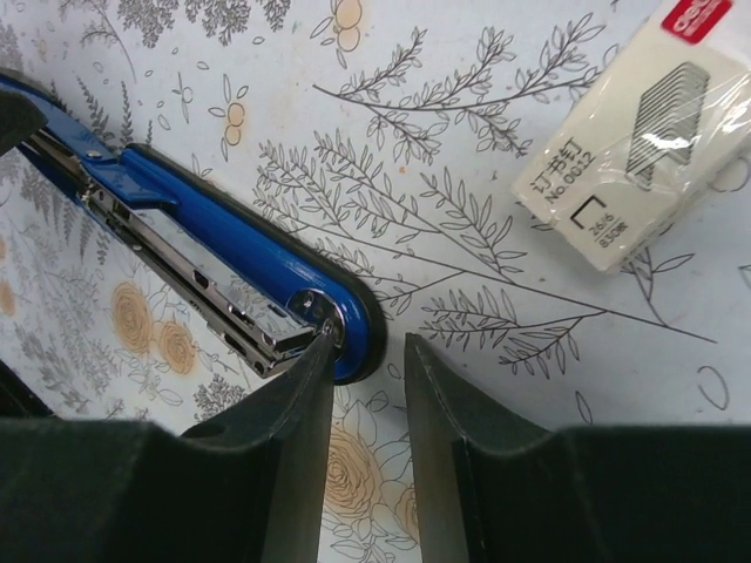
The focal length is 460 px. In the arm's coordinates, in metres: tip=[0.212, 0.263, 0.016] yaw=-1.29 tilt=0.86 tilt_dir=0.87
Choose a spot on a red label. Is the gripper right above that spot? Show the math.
Red label: at (692, 18)
Where the gripper would land: (379, 342)
Error right in the picture ~ 0.077 m
Error up in the picture ~ 0.081 m
Picture right, in the arm's axes = (cos(yaw), sin(yaw)) = (cos(-1.29), sin(-1.29)) = (0.277, -0.961)
Picture up, in the arm's axes = (-sin(yaw), cos(yaw)) = (0.961, 0.277)
Move = error right * picture right + error up * picture up = 0.077 * (0.277, -0.961) + 0.081 * (0.961, 0.277) = (0.099, -0.052) m
New position = tip + move = (0.212, 0.263) + (0.099, -0.052) = (0.311, 0.211) m
Length of the move = sqrt(0.099**2 + (-0.052)**2) = 0.112 m
Lined up (within 0.02 m)? 0.112 >= 0.02, so no
